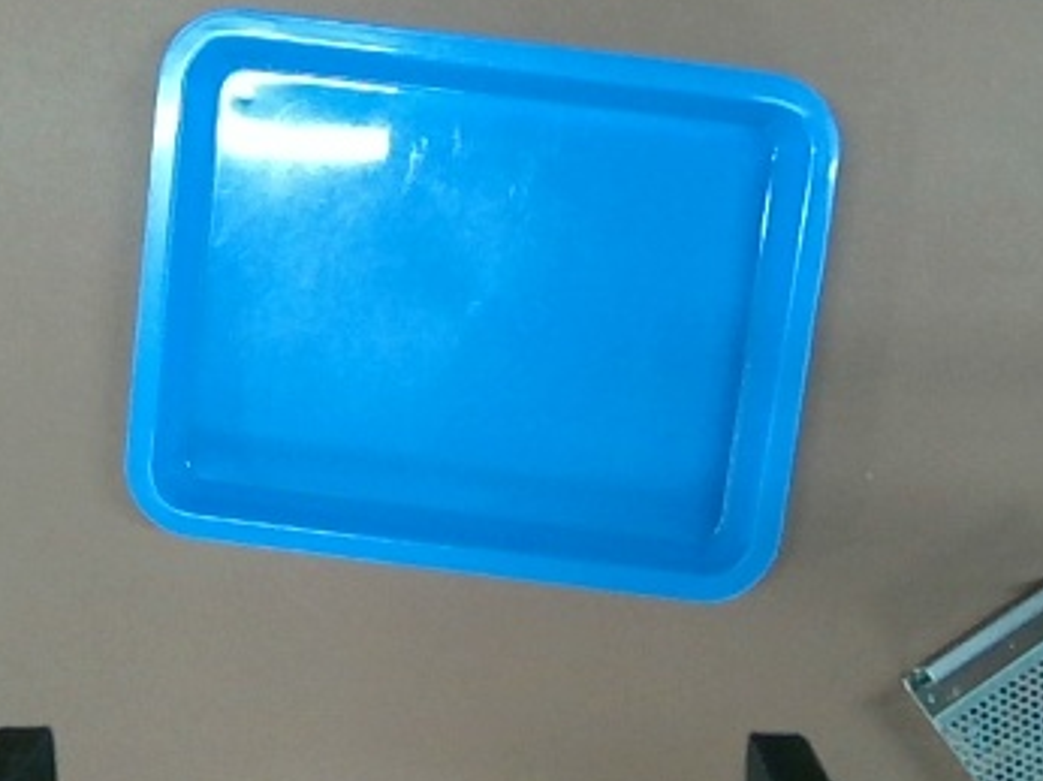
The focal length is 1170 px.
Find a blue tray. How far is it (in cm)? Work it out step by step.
Position in the image: (480, 342)
Opposite edges: (144, 266), (811, 347)
Size in pixels = sqrt((811 - 144)^2 + (347 - 266)^2) = 672 px
Actual size ≈ 33.4 cm
Depth = focal length * actual size / size in pixels = 1170 * 33.4 / 672 = 58.2 cm
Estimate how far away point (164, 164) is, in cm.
57.8
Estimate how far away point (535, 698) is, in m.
0.631
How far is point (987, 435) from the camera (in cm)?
61.1
